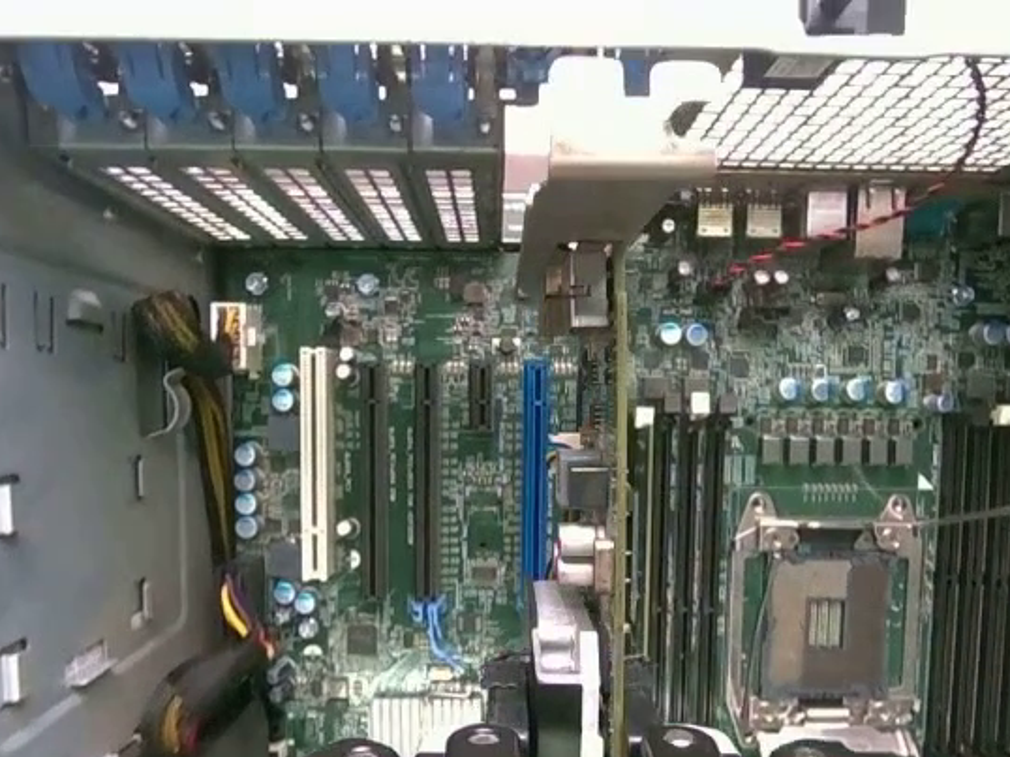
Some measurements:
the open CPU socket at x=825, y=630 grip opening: 7.6 centimetres
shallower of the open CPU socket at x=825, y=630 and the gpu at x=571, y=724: the gpu
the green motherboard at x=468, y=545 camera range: 28.6 centimetres
